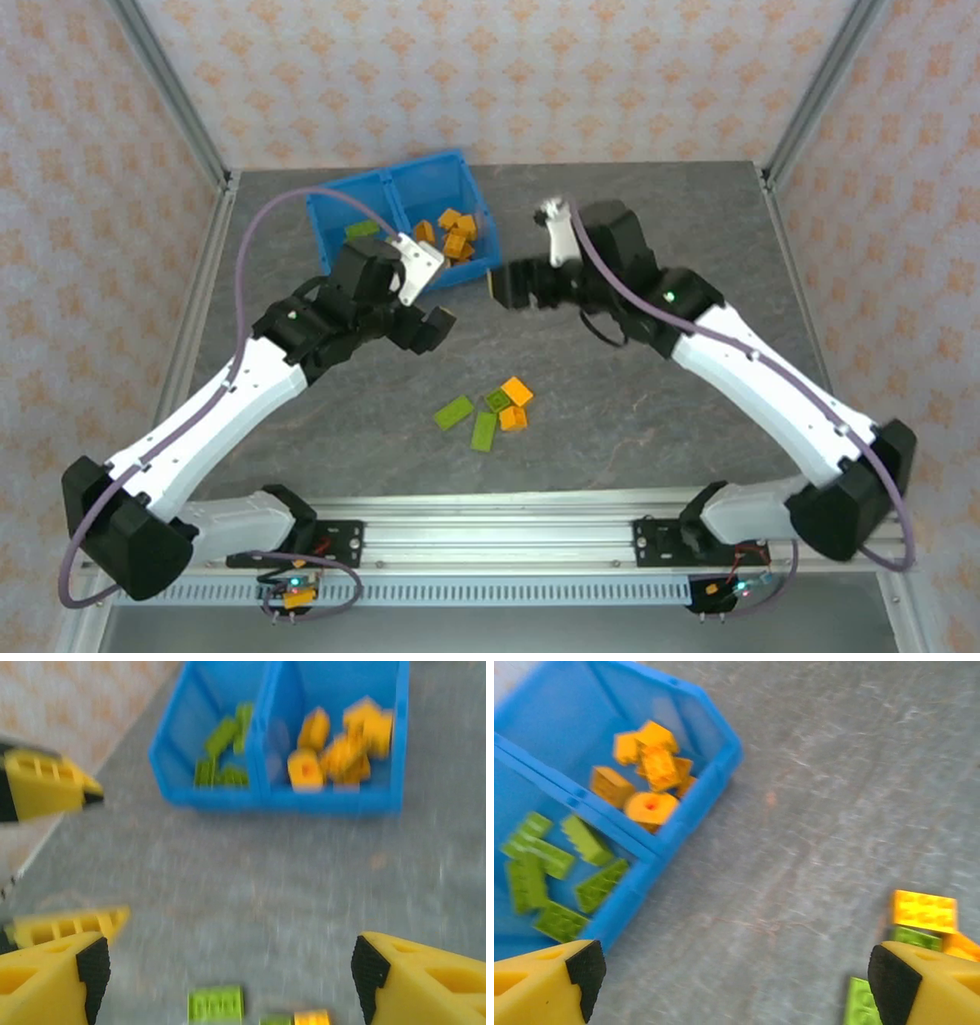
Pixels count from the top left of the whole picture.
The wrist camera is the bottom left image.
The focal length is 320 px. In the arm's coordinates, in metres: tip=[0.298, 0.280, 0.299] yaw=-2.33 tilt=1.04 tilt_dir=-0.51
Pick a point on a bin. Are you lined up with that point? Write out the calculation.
Bin: at (328, 800)
Going straight down, the gripper lands at: (341, 993)
Error right in the picture ≈ 0.024 m (measured parallel to the ground, though from here the point appears left of the landing spot)
Error up in the picture ≈ 0.190 m
Picture right, in the arm's axes = (cos(yaw), sin(yaw)) = (cos(-2.33), sin(-2.33)) = (-0.688, -0.725)
Picture up, in the arm's axes = (-sin(yaw), cos(yaw)) = (0.725, -0.688)
Move = error right × picture right + error up × picture up = 0.024 × (-0.688, -0.725) + 0.190 × (0.725, -0.688) = (0.121, -0.148) m
Goal = tip + move = (0.298, 0.280) + (0.121, -0.148) = (0.419, 0.132) m
Distance to move = √(0.121² + (-0.148)²) = 0.191 m
Lined up (within 0.02 m)? 0.191 ≥ 0.02, so no
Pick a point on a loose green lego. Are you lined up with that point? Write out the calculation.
Loose green lego: at (216, 1002)
Going straight down, the gripper lands at: (341, 993)
Error right in the picture ≈ -0.132 m
Error up in the picture ≈ -0.006 m
Picture right, in the arm's axes = (cos(yaw), sin(yaw)) = (cos(-2.33), sin(-2.33)) = (-0.688, -0.725)
Picture up, in the arm's axes = (-sin(yaw), cos(yaw)) = (0.725, -0.688)
Move = error right × picture right + error up × picture up = -0.132 × (-0.688, -0.725) + (-0.006) × (0.725, -0.688) = (0.086, 0.100) m
Goal = tip + move = (0.298, 0.280) + (0.086, 0.100) = (0.384, 0.380) m
Distance to move = √(0.086² + 0.100²) = 0.132 m
Lined up (within 0.02 m)? 0.132 ≥ 0.02, so no
